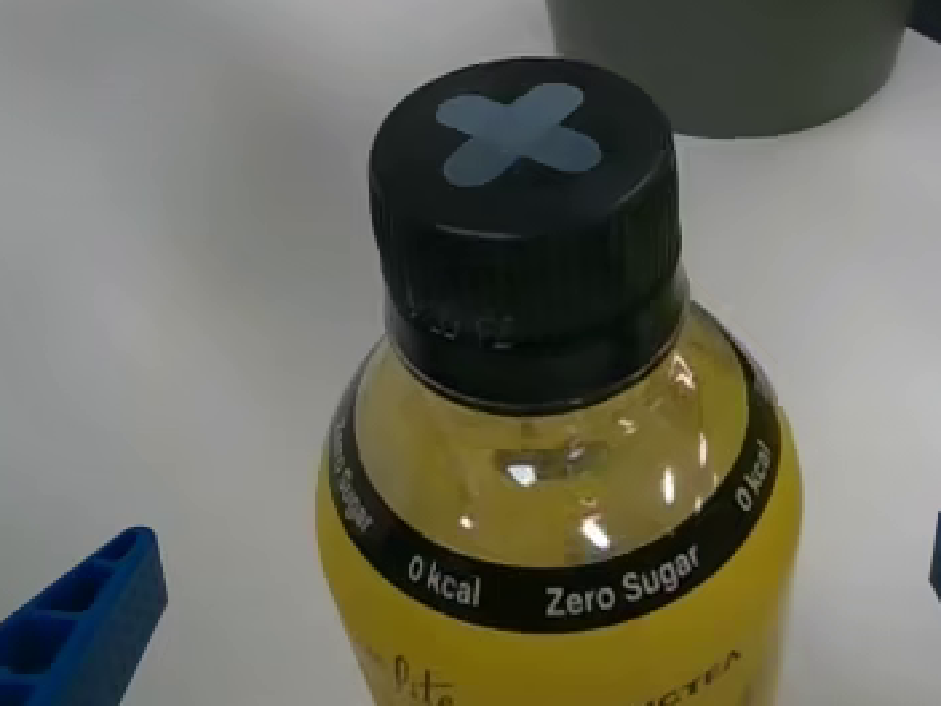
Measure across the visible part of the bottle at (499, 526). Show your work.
Actual size ≈ 5.7 cm
Opposite edges: (319, 499), (789, 571)
Apparent size = √((789 − 319)² + (571 − 499)²) = 475 px
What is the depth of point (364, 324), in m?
0.373
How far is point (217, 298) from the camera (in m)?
0.386
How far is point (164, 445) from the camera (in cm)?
33.7
